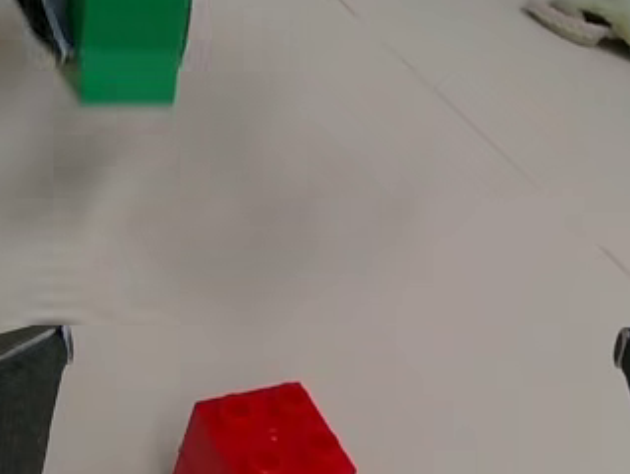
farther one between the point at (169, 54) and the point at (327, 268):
point at (327, 268)
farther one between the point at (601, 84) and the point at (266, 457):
point at (601, 84)
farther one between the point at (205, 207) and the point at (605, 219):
point at (605, 219)
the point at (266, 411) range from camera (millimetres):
188
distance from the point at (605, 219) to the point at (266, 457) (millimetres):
313
